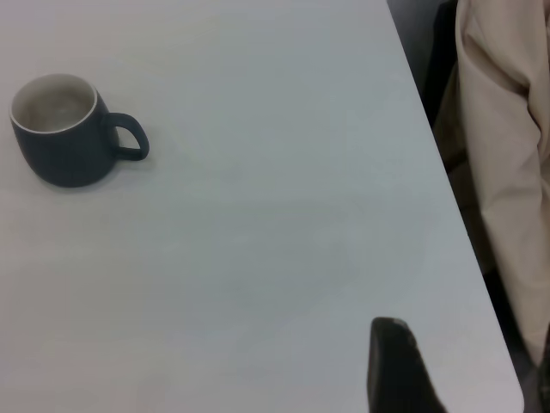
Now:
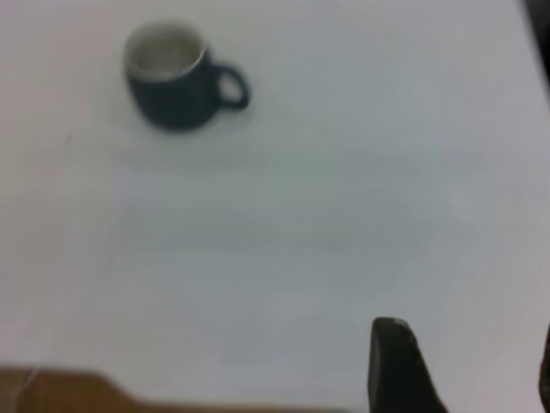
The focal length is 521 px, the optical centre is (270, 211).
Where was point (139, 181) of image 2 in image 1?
[31, 240]
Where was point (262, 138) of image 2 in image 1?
[163, 189]
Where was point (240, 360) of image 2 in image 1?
out of view
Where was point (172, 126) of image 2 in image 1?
[66, 182]
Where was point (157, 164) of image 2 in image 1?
[51, 221]
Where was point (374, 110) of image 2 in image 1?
[272, 158]
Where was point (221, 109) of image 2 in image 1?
[119, 163]
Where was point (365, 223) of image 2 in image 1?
[269, 266]
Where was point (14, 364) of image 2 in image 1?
out of view
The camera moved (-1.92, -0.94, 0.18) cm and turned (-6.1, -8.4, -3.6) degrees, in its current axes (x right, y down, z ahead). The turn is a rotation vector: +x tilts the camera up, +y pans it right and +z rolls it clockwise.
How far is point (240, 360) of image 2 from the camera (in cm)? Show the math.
Match in image 1: out of view, so can't triangulate
Depth by eye ~ 44.5 cm
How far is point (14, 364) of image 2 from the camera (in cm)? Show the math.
Match in image 1: out of view, so can't triangulate
Depth by eye ~ 44.9 cm
